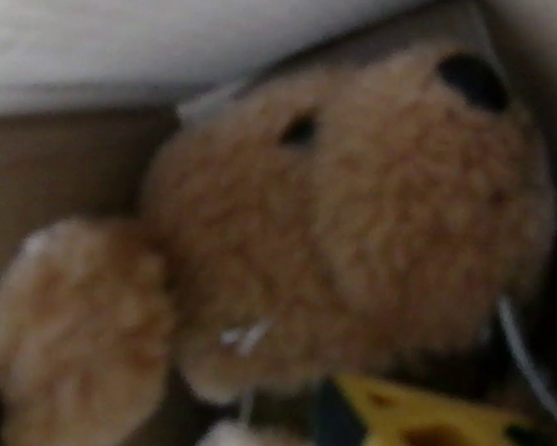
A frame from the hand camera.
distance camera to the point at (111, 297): 10 cm
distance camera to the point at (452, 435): 8 cm
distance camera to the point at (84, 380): 10 cm
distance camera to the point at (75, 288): 10 cm
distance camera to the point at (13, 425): 9 cm
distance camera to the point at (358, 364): 12 cm
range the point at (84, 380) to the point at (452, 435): 7 cm
